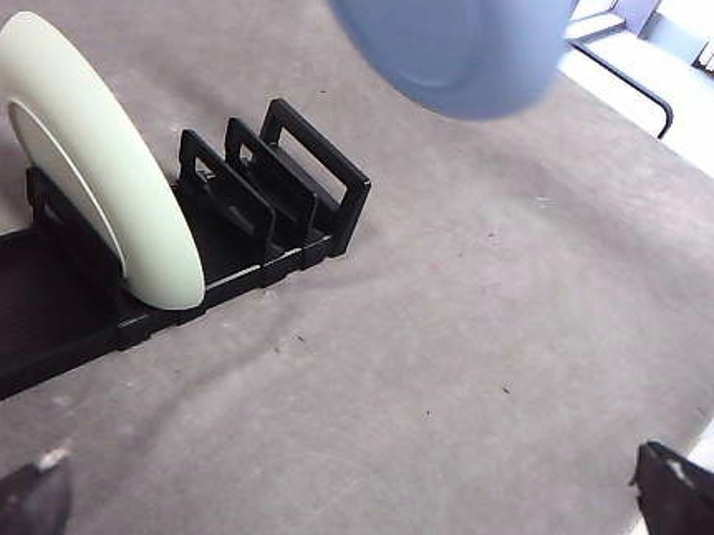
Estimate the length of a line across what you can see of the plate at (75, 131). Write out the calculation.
Actual span: about 18.3 cm
Opposite edges: (2, 30), (197, 303)
Span in the image = sqrt((197 - 2)^2 + (303 - 30)^2) = 335 px
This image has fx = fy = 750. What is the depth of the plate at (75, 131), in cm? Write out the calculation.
Distance = focal length * actual span / span in the image = 750 * 18.3 / 335 = 41.0 cm
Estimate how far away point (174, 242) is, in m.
0.41
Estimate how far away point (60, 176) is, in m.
0.45
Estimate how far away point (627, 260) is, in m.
0.75
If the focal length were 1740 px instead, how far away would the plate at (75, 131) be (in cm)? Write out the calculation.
Distance = focal length * actual span / span in the image = 1740 * 18.3 / 335 = 95.1 cm
